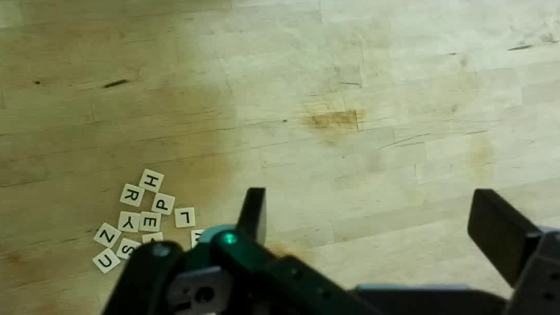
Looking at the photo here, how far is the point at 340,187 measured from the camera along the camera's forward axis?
409mm

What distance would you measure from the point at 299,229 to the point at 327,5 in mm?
237

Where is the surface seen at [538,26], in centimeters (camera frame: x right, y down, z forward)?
(30.1, -15.3, 43.3)

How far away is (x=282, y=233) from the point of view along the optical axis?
40.1cm

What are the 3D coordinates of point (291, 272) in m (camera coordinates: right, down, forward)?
(0.003, 0.028, 0.091)

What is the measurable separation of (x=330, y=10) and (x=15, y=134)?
1.072 feet

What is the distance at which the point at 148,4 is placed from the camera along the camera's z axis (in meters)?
0.371

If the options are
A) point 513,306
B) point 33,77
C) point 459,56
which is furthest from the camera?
point 459,56

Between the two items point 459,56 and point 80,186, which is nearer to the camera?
point 80,186

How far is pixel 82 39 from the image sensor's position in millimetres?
364

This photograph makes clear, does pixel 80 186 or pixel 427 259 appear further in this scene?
pixel 427 259

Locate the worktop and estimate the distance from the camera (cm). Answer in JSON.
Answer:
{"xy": [400, 80], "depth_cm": 41.3}

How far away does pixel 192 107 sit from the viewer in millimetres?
382

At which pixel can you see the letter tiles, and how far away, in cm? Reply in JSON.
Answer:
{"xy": [150, 222], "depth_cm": 37.6}

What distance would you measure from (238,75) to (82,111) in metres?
0.151

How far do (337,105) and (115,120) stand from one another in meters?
0.222

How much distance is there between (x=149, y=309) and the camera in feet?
0.282

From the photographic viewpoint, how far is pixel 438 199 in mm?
427

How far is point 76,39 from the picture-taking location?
0.363 metres
